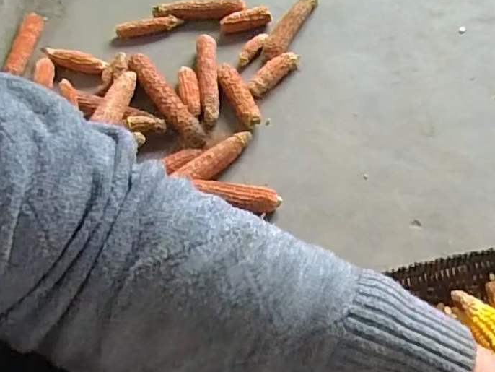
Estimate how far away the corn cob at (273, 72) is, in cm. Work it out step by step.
Opposite edges: (250, 92), (296, 54)
Real size ≈ 10.9 cm
Size in the image = √((296 − 250)² + (92 − 54)²) = 60 px
Focal length ≈ 490 px
Distance from the camera = focal length × real size ÷ size in the image = 490 × 10.9 ÷ 60 = 89.0 cm
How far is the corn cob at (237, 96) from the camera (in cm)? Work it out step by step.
Opposite edges: (219, 65), (257, 125)
Real size ≈ 12.6 cm
Size in the image = √((257 − 219)² + (125 − 65)²) = 71 px
Distance from the camera = focal length × real size ÷ size in the image = 490 × 12.6 ÷ 71 = 87.0 cm
